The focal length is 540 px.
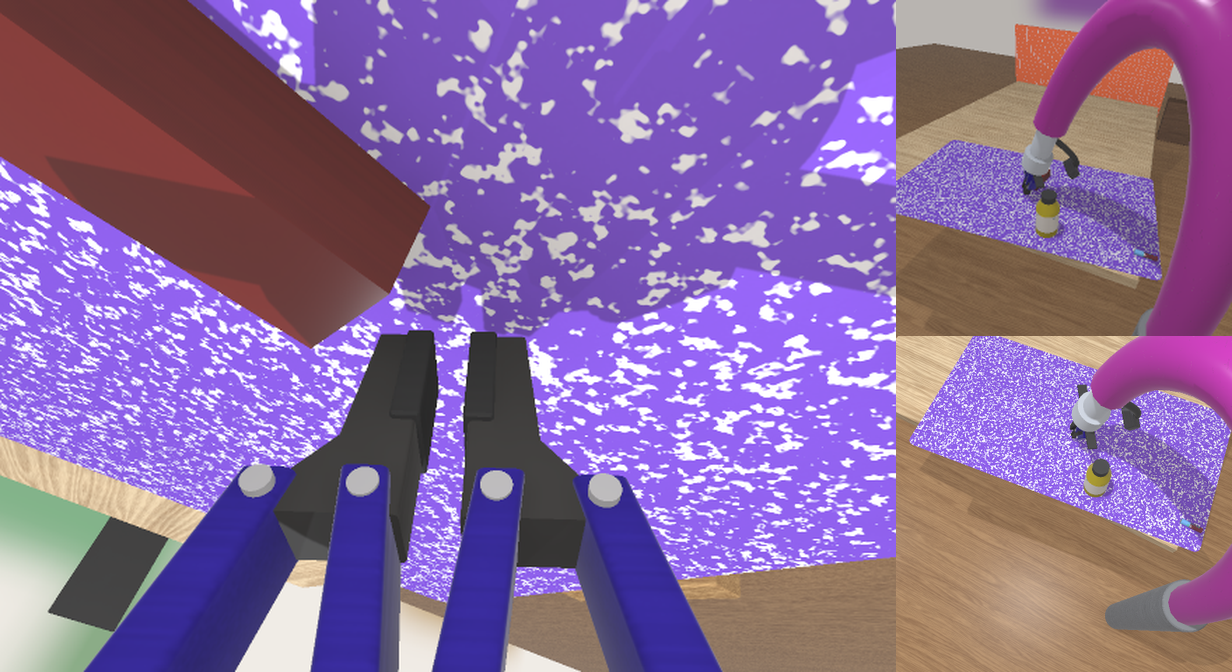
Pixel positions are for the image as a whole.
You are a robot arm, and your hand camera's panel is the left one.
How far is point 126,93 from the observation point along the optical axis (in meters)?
0.069

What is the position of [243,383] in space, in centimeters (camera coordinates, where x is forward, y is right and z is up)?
(17.9, -6.4, -1.5)

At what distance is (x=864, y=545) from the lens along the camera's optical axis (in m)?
0.149

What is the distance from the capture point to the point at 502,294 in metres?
0.109

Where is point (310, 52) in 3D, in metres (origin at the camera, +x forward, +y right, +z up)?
(0.079, -0.019, 0.041)

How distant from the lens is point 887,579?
1.704 metres

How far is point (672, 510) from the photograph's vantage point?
166 mm

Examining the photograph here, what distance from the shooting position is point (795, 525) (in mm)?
152

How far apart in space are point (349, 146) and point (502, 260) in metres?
0.033

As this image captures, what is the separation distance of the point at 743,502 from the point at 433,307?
0.353ft

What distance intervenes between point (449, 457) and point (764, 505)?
96mm

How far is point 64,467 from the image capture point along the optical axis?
1.181 ft

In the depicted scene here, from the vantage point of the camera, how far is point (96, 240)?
136 mm

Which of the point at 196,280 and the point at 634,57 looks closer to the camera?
the point at 634,57

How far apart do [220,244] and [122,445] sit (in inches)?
9.45
